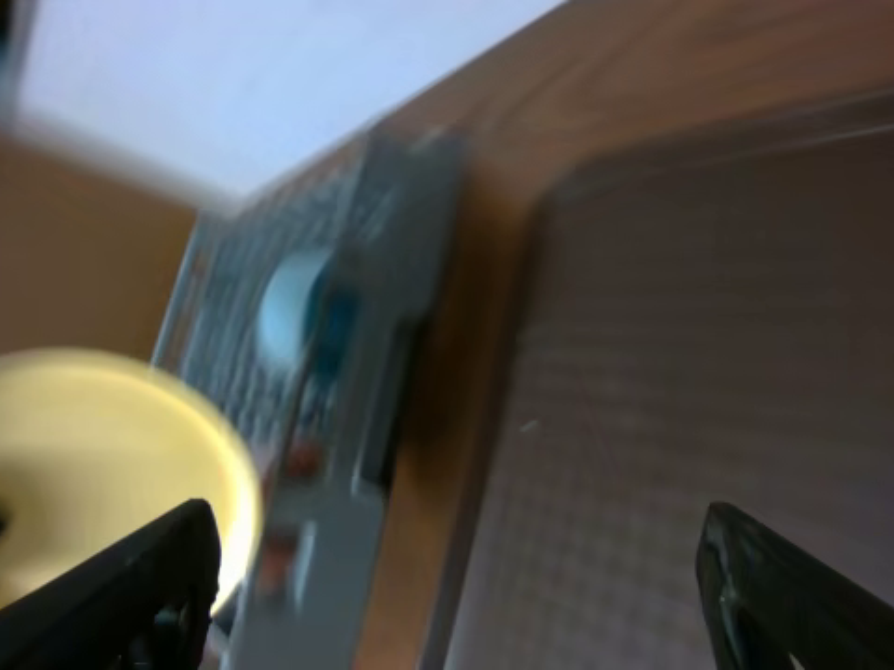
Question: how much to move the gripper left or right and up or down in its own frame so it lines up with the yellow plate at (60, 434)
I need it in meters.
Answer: 0.220 meters to the left; 0.120 meters down

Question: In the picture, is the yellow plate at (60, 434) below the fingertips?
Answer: no

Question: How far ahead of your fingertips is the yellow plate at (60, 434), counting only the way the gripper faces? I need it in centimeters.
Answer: 20.8 centimeters

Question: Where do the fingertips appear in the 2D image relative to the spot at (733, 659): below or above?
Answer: above

